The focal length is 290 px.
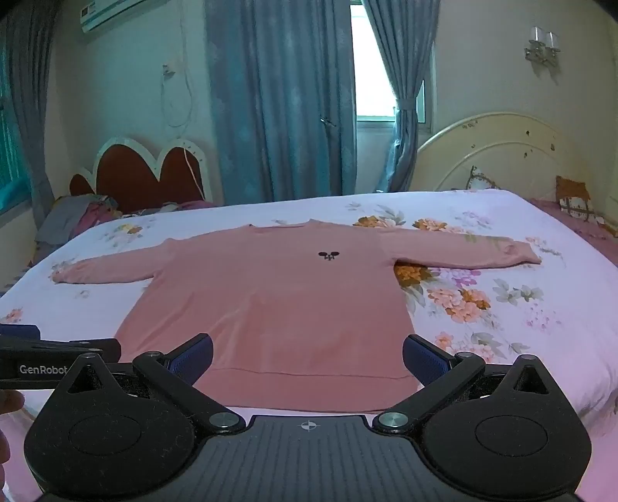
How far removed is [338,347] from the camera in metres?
0.383

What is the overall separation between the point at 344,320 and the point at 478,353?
0.689 ft

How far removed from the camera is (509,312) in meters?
0.404

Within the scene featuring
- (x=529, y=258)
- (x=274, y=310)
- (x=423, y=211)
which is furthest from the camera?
(x=423, y=211)

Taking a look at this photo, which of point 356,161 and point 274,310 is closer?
point 274,310

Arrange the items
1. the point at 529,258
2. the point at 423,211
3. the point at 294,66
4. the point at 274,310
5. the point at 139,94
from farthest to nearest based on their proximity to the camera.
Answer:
the point at 139,94, the point at 294,66, the point at 423,211, the point at 529,258, the point at 274,310

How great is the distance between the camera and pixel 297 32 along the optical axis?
1.225 m

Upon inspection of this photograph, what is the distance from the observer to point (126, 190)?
1772mm

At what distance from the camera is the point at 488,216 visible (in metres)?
0.747

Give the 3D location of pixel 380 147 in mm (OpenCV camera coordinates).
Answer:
(443, -738, 1644)

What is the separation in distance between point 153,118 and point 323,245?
1.730 m

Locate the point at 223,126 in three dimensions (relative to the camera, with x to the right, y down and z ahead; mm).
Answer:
(-518, -845, 1537)

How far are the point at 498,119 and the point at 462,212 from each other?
1223 mm

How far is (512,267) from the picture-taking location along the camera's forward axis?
0.515m

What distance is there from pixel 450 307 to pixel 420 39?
162.6 centimetres

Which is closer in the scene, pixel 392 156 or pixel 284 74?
pixel 284 74

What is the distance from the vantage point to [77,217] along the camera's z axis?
1.438 m

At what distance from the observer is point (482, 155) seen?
1506mm

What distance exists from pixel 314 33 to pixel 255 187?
101.9 centimetres

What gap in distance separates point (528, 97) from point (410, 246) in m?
1.797

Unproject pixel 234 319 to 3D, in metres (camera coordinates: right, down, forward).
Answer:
(-0.119, 0.085, 0.445)

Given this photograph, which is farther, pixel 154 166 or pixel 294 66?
pixel 154 166

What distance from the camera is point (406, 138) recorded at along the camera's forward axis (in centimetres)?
148.7
